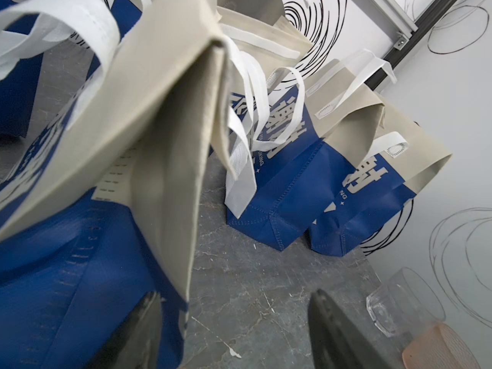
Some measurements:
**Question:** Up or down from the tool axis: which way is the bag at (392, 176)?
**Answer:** Down

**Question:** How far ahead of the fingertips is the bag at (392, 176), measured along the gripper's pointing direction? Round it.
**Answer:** About 30 cm

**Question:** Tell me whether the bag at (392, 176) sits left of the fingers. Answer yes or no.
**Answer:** No

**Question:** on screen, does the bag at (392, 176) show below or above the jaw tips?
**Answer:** Above

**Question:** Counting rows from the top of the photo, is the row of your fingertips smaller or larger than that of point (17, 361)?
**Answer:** Smaller

